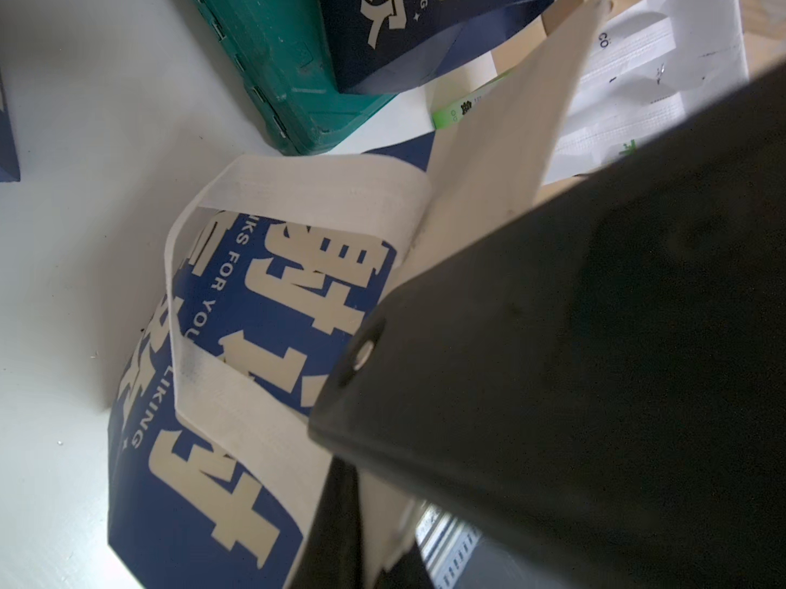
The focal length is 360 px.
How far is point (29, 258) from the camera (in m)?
0.224
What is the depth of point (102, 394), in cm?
24.4
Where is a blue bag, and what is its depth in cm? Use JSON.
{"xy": [416, 15], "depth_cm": 22.4}
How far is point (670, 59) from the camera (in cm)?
30.7
